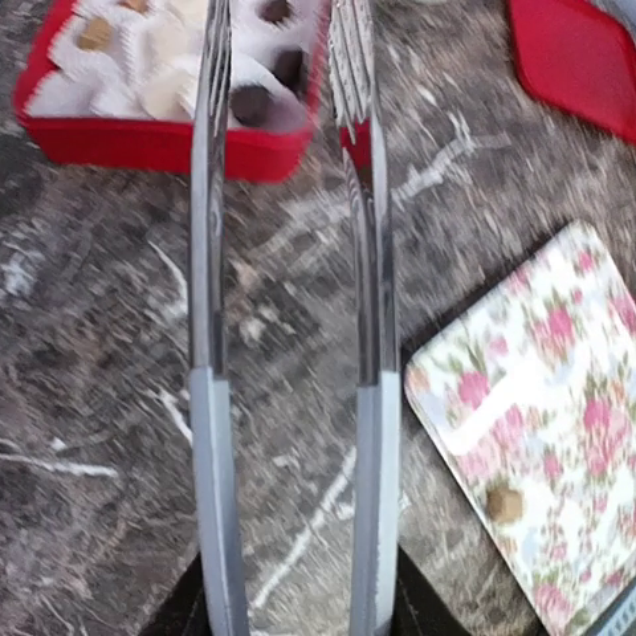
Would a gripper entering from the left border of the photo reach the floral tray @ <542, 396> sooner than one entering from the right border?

no

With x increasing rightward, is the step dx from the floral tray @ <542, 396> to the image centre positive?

no

